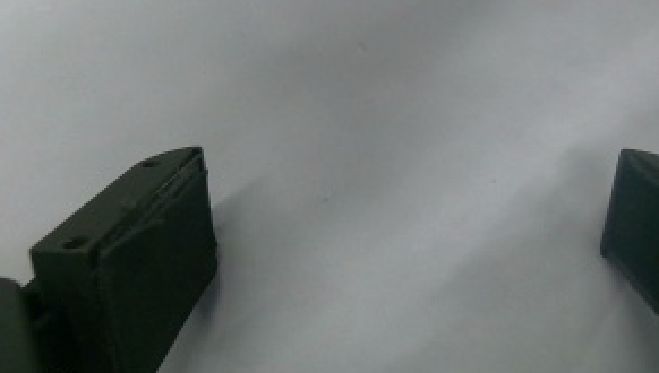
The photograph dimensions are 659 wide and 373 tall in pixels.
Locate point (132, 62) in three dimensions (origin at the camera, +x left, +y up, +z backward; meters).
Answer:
(0.049, 0.031, -0.127)

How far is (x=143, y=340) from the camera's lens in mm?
71

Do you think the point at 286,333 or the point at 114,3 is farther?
the point at 114,3

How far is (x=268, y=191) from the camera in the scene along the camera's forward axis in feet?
0.361

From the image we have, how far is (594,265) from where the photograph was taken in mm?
97

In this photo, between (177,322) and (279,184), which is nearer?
(177,322)

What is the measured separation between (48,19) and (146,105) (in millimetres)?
40

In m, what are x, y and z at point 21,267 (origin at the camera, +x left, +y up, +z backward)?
(0.063, -0.017, -0.107)

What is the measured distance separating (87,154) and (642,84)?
5.23 inches

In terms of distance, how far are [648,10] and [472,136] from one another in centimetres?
6.4

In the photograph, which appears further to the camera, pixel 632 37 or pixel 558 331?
pixel 632 37

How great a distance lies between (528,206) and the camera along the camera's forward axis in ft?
0.338

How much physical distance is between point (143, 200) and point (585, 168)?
0.090m

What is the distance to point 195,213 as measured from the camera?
0.285 ft

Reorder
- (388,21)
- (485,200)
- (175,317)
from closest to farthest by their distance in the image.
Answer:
(175,317) → (485,200) → (388,21)

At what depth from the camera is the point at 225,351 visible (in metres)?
0.097

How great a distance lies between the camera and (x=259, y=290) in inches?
3.98

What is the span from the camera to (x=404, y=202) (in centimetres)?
10.6

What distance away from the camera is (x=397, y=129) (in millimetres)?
114

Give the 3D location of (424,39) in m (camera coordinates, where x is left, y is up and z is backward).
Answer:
(-0.025, 0.038, -0.124)

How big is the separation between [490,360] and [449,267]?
0.76 inches

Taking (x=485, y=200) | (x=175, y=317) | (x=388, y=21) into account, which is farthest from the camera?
(x=388, y=21)
